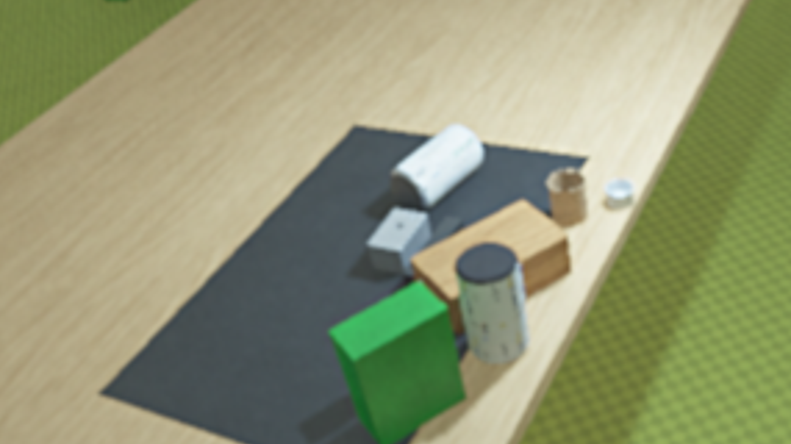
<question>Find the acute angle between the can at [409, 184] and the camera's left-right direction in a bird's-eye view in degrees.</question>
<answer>48</answer>
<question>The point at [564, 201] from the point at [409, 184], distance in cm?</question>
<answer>20.3</answer>
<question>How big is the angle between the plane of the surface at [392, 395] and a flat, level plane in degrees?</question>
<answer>90</answer>
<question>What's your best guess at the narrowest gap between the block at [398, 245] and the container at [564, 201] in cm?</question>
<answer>15.4</answer>
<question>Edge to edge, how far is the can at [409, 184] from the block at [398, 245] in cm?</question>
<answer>3.4</answer>
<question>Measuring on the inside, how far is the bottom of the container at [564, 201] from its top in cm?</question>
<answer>4.6</answer>
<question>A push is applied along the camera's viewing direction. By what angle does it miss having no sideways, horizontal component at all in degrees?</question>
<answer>54</answer>
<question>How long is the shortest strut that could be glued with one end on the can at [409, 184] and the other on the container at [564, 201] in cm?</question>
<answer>13.3</answer>
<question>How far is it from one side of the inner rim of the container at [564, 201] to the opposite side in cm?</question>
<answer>4.3</answer>
